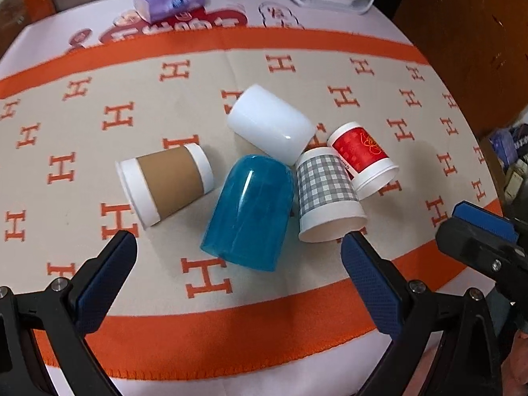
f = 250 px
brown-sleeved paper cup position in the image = x=165, y=185
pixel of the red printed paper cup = x=362, y=155
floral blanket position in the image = Floral blanket not found
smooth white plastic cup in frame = Yes
